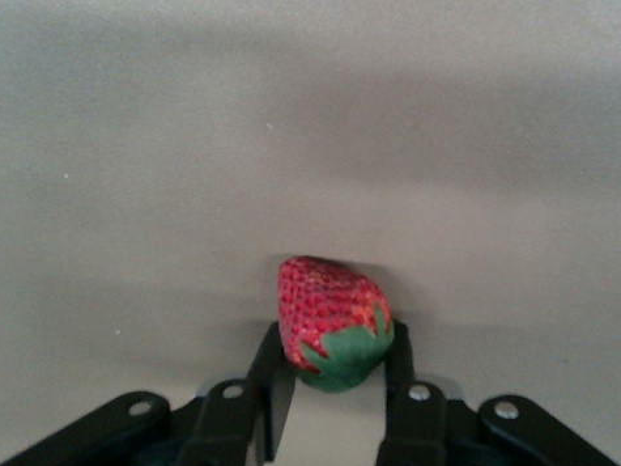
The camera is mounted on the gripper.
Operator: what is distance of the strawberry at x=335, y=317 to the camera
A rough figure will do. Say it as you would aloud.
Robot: thirteen centimetres
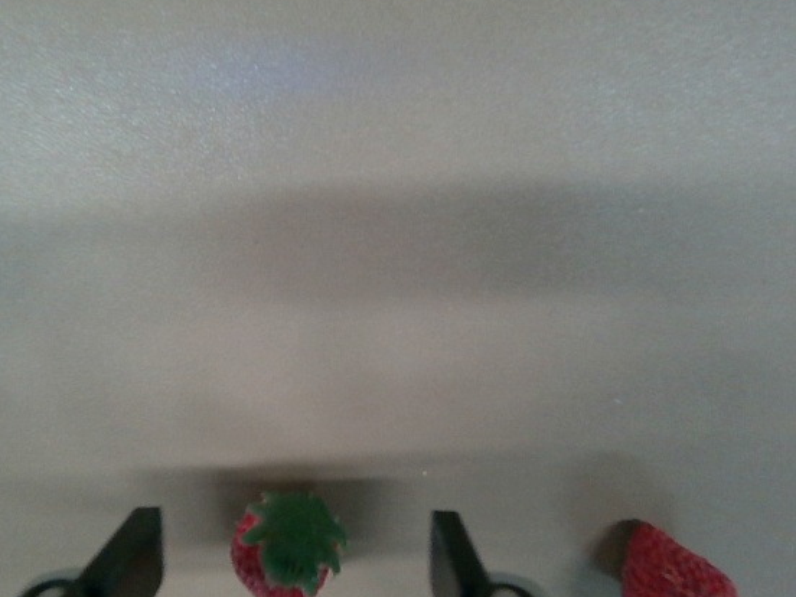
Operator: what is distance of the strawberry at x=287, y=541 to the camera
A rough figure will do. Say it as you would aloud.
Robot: fifteen centimetres
